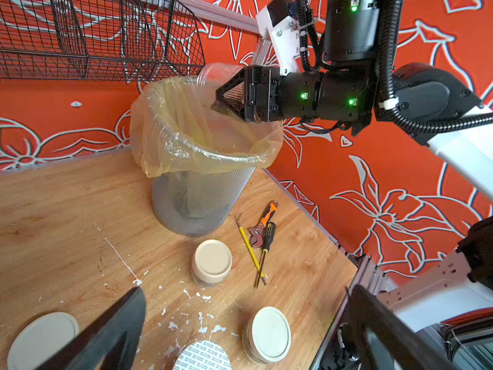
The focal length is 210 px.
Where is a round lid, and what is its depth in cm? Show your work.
Pixel: (203, 355)
Edge pixels: (180, 355), (226, 355)
Apparent span = 226 - 180 = 46 px
Actual span: about 6.6 cm
Distance = focal length * actual span / apparent span = 210 * 6.6 / 46 = 30.1 cm
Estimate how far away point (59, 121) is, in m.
0.49
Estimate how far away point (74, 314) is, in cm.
35.8
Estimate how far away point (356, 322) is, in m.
0.09
